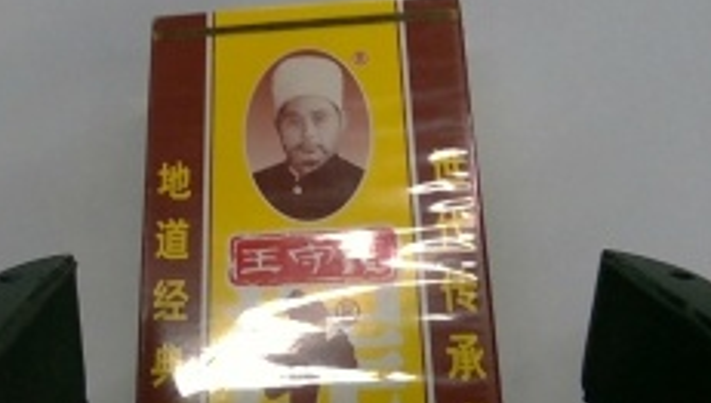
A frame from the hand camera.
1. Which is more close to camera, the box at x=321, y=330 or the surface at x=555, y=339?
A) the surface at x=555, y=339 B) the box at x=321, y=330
B) the box at x=321, y=330
